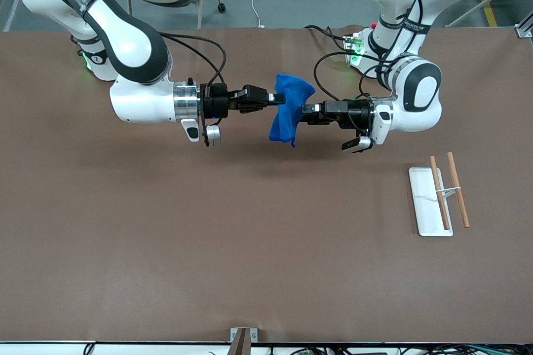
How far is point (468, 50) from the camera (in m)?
1.33
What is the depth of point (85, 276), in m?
1.04
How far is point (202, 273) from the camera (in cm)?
103.6
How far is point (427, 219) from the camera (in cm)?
107.8
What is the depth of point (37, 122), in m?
1.25
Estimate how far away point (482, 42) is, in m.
1.34
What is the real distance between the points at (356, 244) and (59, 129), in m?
1.16
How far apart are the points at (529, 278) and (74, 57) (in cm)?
183.2
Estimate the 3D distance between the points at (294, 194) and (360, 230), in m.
0.25
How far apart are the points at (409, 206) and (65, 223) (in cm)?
118.1
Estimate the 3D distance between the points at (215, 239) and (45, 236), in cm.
57.6
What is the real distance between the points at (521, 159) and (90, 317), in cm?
155.9
